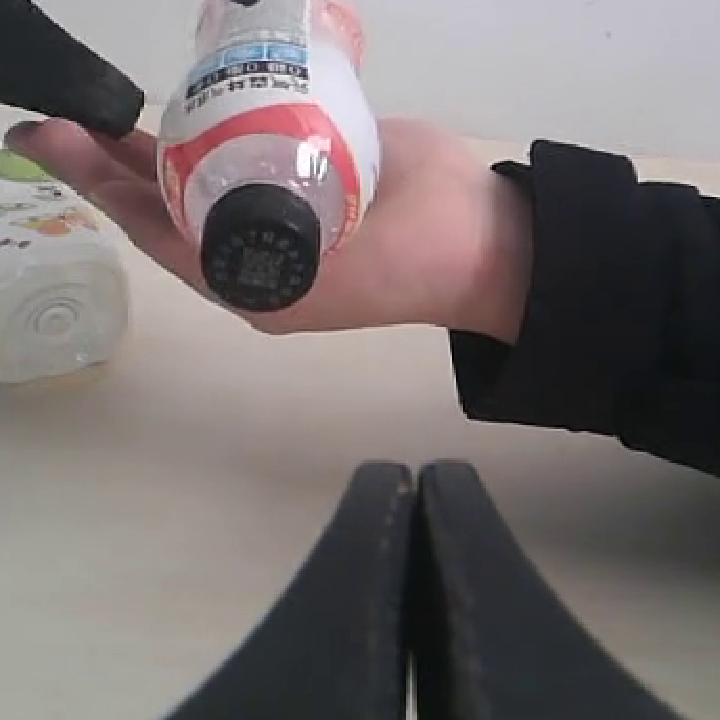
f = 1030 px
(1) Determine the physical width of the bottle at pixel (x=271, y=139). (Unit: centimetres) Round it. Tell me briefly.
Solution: 5 centimetres
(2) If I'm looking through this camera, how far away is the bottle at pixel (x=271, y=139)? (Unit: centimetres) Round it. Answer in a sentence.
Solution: That's 23 centimetres.
